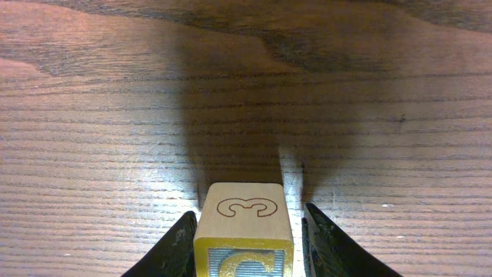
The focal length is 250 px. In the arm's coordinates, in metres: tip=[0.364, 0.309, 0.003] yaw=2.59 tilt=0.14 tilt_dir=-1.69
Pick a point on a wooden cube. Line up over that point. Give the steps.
Wooden cube: pixel (242, 223)
Spot straight below the gripper: (242, 228)
Gap right in the picture ≈ 0.001 m
Gap up in the picture ≈ 0.012 m
Picture right, in the arm's axes = (cos(yaw), sin(yaw)) = (cos(2.59), sin(2.59)) = (-0.852, 0.524)
Picture up, in the arm's axes = (-sin(yaw), cos(yaw)) = (-0.524, -0.852)
Move = gap right × picture right + gap up × picture up = 0.001 × (-0.852, 0.524) + 0.012 × (-0.524, -0.852) = (-0.007, -0.010) m
Goal = tip + move = (0.364, 0.309) + (-0.007, -0.010) = (0.357, 0.299) m
Distance to move = √((-0.007)² + (-0.010)²) = 0.012 m
Lined up to begin with (within 0.02 m)? 0.012 < 0.02, so yes
